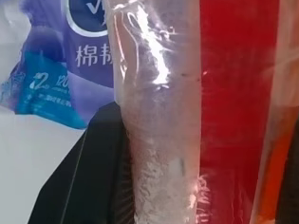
> How far away does the bottle near [233, 34] sit from the point where this was shot? A rough figure will do. Answer in a sentence.
The distance from the camera to the bottle near [233, 34] is 0.06 m.
> What's the camera's distance to the spot at pixel [144, 18]? A rough figure will do. Answer in a sentence.
The camera's distance to the spot at pixel [144, 18] comes out to 0.07 m.
> Check: the spot at pixel [278, 162] nearer than 0.2 m to camera? Return a boolean.
true
> If you stretched a string from the spot at pixel [144, 160] straight to the spot at pixel [174, 142], how long would it be? A rough figure will do. Answer in a sentence.
The spot at pixel [144, 160] and the spot at pixel [174, 142] sit about 0.01 m from each other.
> Estimate depth: the spot at pixel [144, 160]. A rough figure will do. Answer in a sentence.
The spot at pixel [144, 160] lies at roughly 0.08 m from the camera.
